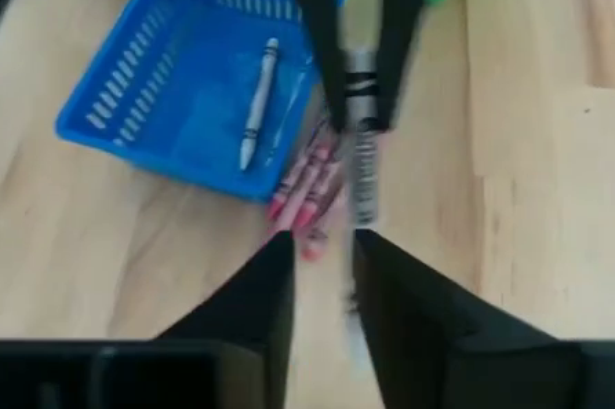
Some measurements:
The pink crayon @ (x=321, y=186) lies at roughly 0.244 metres from the camera.
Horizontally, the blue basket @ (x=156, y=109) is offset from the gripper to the left.
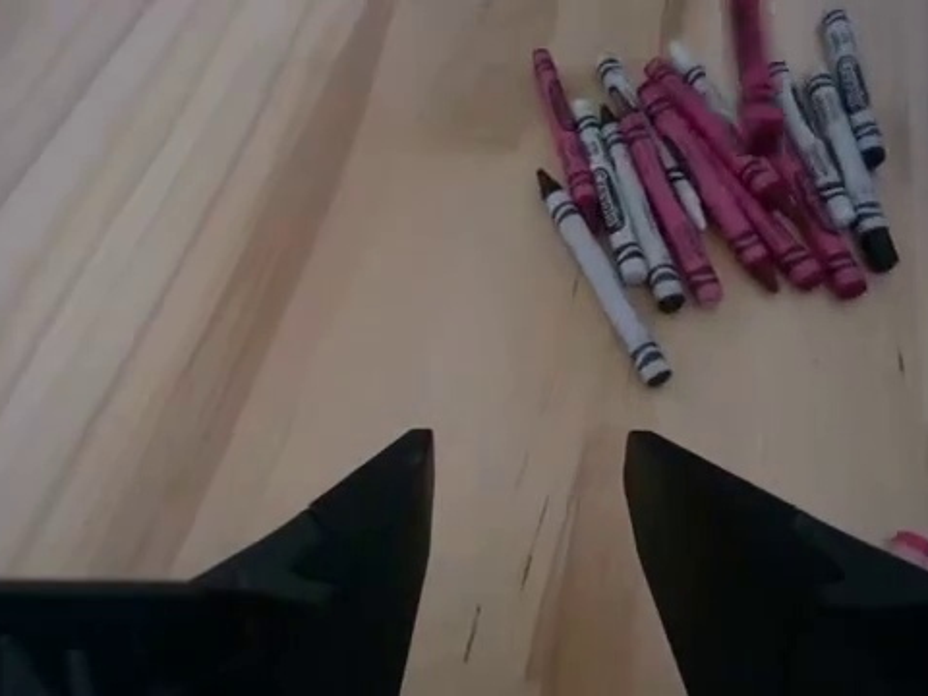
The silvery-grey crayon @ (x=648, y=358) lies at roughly 0.190 metres from the camera.
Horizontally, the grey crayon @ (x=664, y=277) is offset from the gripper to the right.
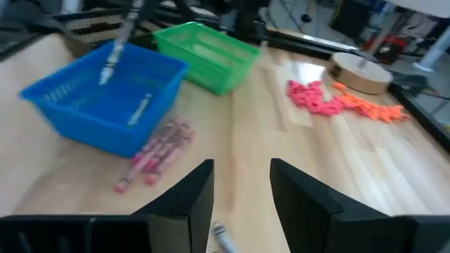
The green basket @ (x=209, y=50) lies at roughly 0.439 metres from the camera.
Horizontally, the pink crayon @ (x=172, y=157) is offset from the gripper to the left.
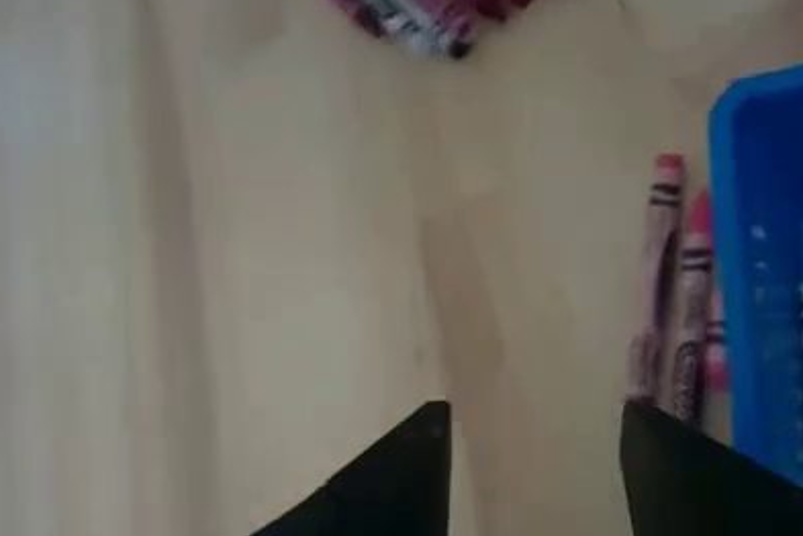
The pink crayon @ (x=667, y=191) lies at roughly 0.189 metres from the camera.
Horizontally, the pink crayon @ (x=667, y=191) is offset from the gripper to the right.
